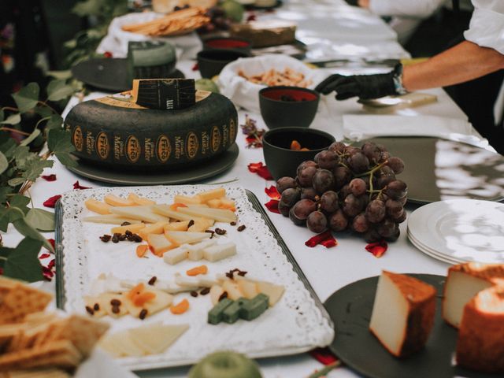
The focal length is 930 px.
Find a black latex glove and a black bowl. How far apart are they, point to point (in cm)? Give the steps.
Black latex glove: at (358, 86), depth ≈ 199.9 cm
Black bowl: at (288, 156), depth ≈ 154.6 cm
Offset across the image ≈ 23.8 cm
Depth offset = 199.9 − 154.6 = 45.3 cm
Total distance = √(offset across the image² + depth offset²) = √(23.8² + 45.3²) = 51.2 cm
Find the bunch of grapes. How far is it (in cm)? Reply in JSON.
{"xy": [347, 192], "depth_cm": 139.9}
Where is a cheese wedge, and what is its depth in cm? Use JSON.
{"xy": [402, 313], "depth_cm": 113.4}
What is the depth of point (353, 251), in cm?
139.9
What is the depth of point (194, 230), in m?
1.399
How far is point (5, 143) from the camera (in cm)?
157.5
